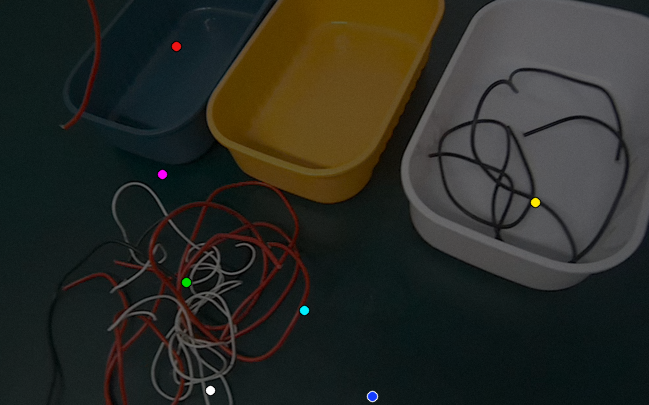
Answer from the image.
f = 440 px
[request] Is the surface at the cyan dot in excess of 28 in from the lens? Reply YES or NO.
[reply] NO
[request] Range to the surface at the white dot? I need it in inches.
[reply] 13.3 in
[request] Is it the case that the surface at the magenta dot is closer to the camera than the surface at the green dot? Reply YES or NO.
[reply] NO
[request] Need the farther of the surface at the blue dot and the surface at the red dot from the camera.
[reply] the surface at the red dot
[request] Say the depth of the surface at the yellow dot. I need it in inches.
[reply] 15.0 in
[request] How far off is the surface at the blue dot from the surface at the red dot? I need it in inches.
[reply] 17.4 in
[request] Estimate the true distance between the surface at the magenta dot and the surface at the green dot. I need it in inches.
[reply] 5.2 in
